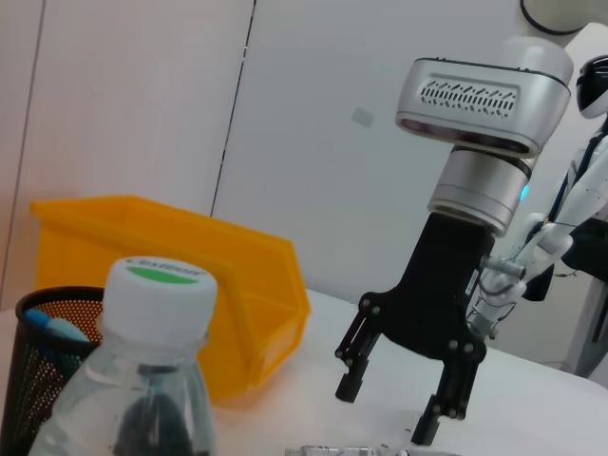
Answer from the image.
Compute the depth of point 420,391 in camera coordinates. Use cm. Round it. Approximately 58 cm.
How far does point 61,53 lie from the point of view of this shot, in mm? 529 mm.
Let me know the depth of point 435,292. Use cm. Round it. Point 435,292 sits about 41 cm away.
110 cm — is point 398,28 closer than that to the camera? yes
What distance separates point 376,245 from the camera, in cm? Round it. That's 85 cm.
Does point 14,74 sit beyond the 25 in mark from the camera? no
